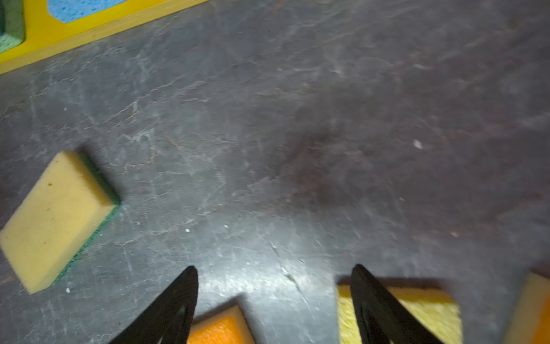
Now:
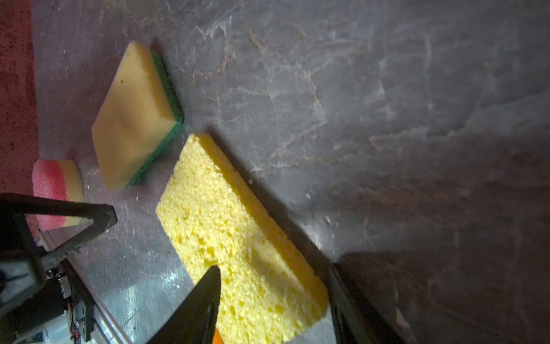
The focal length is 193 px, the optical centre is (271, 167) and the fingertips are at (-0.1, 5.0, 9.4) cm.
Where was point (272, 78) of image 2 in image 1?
[189, 163]
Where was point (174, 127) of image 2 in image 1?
[113, 209]
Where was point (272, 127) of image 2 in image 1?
[195, 191]
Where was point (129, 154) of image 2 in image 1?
[62, 246]
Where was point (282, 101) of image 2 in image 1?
[198, 175]
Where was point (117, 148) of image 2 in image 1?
[46, 245]
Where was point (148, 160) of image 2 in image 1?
[83, 245]
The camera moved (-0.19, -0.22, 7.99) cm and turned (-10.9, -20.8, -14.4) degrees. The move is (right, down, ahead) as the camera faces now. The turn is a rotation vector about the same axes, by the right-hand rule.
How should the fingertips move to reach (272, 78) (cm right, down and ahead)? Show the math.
Same point in image 1: (189, 163)
Lens distortion: small, but non-square pixels can throw off triangulation
Estimated depth ≈ 10.8 cm
Right of the camera ≈ 0.1 cm
Down from the camera ≈ -4.6 cm
From the fingertips = (right, down, depth) - fingertips = (0.1, -4.6, 10.8) - (-0.1, 5.0, 9.4) = (0.2, -9.6, 1.4) cm
Would the fingertips close on that exact spot? no
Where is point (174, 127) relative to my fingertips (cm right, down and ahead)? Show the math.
Same point in image 1: (113, 209)
Lens distortion: small
With the camera's turn undone = (113, 209) rotated by (10.9, 20.8, 14.4) degrees = (206, 142)
Shift in x = 206 - 174 = 32 px
Pixels from centre = 206 - 271 = -65 px
Depth = (focal length × move right - pixels from centre × move ahead) / shift = (193 × (-0.19) - (-65) × 7.99) / 32 = (-36.67 - (-519.35)) / 32 = 482.68 / 32 = 15.1 cm
Right of the camera ≈ -7.6 cm
Down from the camera ≈ -2.9 cm
From the fingertips = (right, down, depth) - fingertips = (-7.6, -2.9, 15.1) - (-0.1, 5.0, 9.4) = (-7.5, -7.9, 5.7) cm
Would the fingertips close on that exact spot? no
